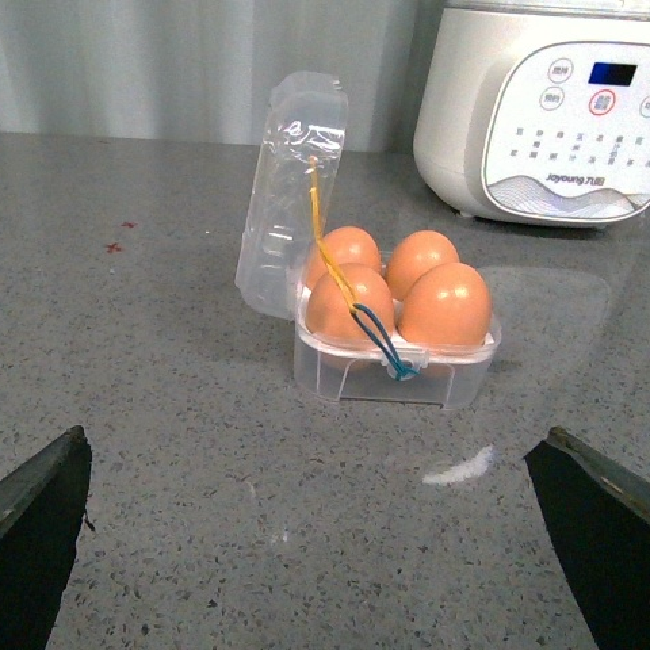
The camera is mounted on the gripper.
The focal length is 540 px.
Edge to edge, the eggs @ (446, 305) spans 4.1 centimetres.
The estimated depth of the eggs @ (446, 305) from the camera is 24.4 centimetres.
